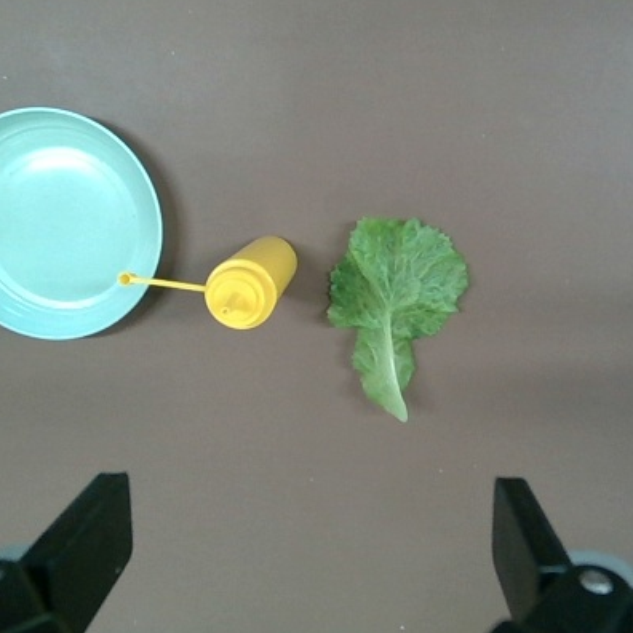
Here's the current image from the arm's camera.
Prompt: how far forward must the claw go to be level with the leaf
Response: 36.9 centimeters

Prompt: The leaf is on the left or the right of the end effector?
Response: Right

